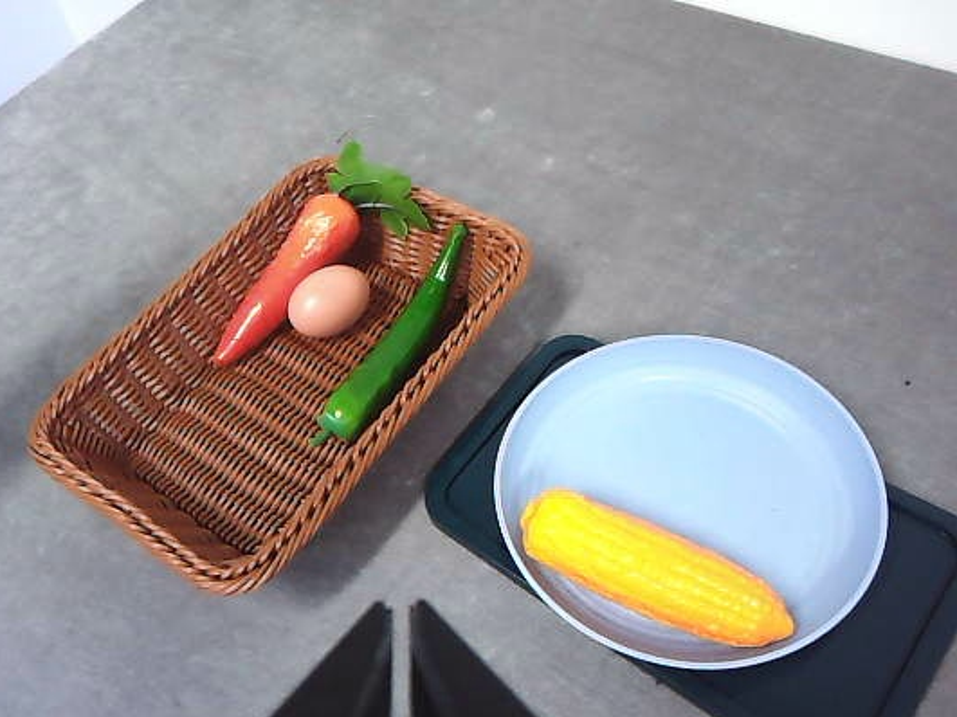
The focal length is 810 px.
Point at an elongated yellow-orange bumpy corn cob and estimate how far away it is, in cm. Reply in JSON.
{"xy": [658, 568], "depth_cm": 40.0}
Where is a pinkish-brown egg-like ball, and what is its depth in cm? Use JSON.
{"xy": [328, 303], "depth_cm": 52.7}
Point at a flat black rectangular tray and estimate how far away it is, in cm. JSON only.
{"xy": [871, 694], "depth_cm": 39.4}
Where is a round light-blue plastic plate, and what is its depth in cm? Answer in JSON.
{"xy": [707, 433], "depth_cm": 47.6}
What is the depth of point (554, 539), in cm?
41.5
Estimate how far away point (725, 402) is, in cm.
48.2
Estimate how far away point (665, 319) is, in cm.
53.4
